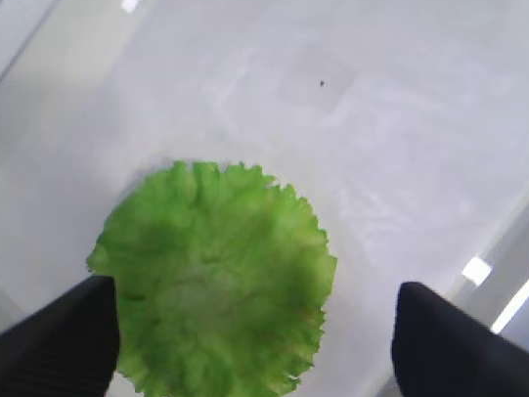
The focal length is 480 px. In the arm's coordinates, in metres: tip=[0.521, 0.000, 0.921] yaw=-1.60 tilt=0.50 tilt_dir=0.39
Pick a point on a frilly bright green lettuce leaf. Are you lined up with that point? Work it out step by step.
Frilly bright green lettuce leaf: pixel (219, 263)
Spot straight below the gripper: (304, 277)
Error right in the image ≈ -0.039 m
Error up in the image ≈ 0.006 m
Image right, in the arm's axes = (cos(yaw), sin(yaw)) = (cos(-1.60), sin(-1.60)) = (-0.029, -1.000)
Image up, in the arm's axes = (-sin(yaw), cos(yaw)) = (1.000, -0.029)
Move = error right · image right + error up · image up = -0.039 · (-0.029, -1.000) + 0.006 · (1.000, -0.029) = (0.007, 0.039) m
Target = tip + move = (0.521, 0.000) + (0.007, 0.039) = (0.528, 0.039) m
Distance to move = √(0.007² + 0.039²) = 0.040 m
Lined up (within 0.02 m)? 0.040 ≥ 0.02, so no
